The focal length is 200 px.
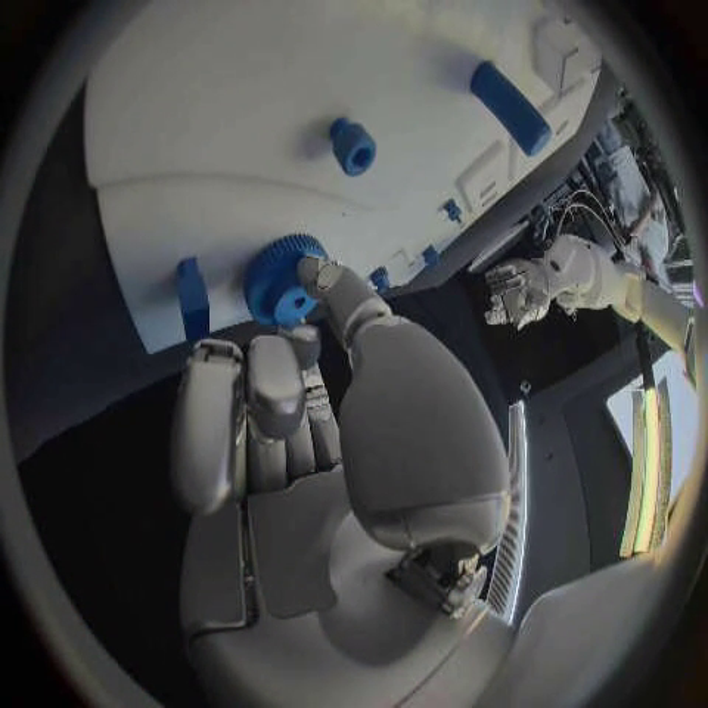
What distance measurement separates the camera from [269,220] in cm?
8.6

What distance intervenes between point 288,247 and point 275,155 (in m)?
0.046

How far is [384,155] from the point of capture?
86 mm

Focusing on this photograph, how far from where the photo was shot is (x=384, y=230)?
15.8cm

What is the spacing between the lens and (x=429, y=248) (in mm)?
254

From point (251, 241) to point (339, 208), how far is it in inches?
2.11

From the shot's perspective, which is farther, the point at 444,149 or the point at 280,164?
the point at 444,149

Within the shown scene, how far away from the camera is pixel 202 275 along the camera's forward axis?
0.086 m

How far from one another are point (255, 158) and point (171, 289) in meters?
0.069

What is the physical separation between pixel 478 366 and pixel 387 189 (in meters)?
2.058

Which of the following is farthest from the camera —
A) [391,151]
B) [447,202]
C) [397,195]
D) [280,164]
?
[447,202]

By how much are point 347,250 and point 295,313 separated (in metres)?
0.061

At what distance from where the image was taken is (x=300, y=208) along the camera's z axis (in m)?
0.092

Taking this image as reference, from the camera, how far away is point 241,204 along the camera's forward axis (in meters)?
0.069

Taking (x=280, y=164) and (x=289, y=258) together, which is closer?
(x=280, y=164)

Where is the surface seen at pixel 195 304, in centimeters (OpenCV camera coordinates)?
(-6.4, -1.6, 6.8)

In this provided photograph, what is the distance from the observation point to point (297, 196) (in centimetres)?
8.4

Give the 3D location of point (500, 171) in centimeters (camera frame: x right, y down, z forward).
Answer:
(16.2, -15.4, 14.0)

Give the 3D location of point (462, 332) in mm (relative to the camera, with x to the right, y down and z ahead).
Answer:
(1078, -153, 1696)

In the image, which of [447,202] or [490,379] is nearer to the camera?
[447,202]

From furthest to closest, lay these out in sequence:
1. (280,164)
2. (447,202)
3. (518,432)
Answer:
(518,432) → (447,202) → (280,164)

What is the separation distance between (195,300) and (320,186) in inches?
2.80

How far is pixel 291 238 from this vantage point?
105 millimetres
